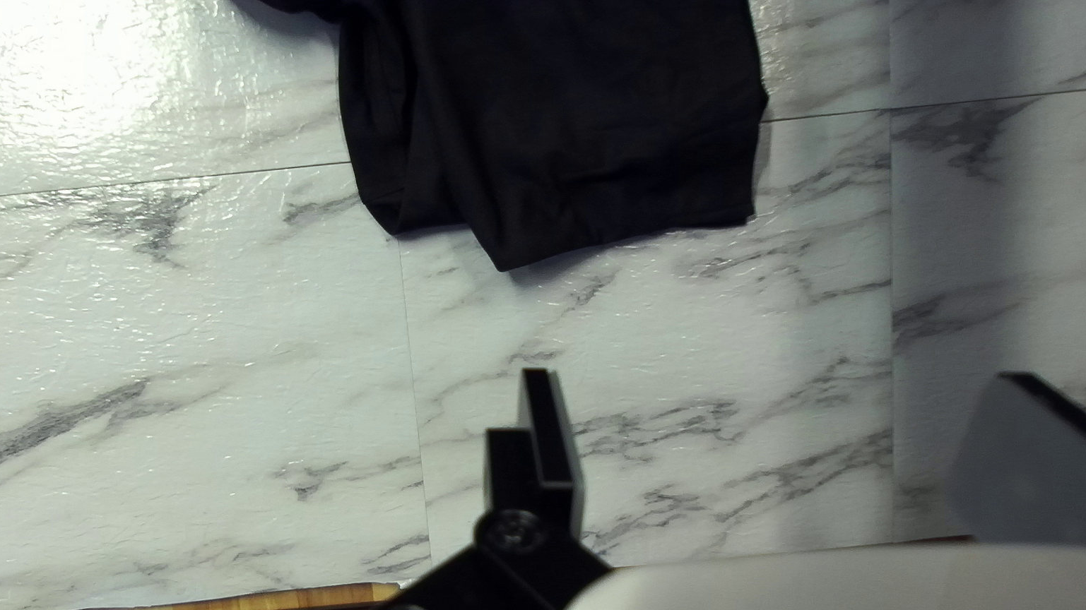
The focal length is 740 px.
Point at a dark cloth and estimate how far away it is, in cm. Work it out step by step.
Location: (553, 115)
Edge pixels: (345, 135), (757, 135)
Span in pixels = 757 - 345 = 412 px
True span ~ 24.7 cm
Distance = focal length * true span / span in pixels = 740 * 24.7 / 412 = 44.4 cm
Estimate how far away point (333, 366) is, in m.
0.474
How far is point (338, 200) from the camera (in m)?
0.458
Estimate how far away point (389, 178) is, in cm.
44.9
